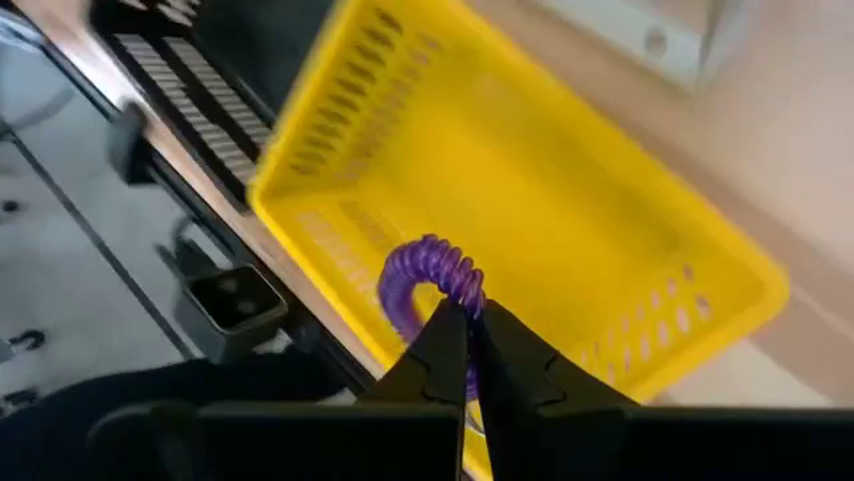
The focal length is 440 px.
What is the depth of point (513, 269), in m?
0.193
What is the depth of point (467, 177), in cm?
19.6
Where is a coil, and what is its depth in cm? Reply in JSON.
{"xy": [454, 297], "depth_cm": 10.3}
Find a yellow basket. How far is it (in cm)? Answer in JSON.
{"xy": [561, 201], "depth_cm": 17.7}
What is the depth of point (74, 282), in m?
2.316
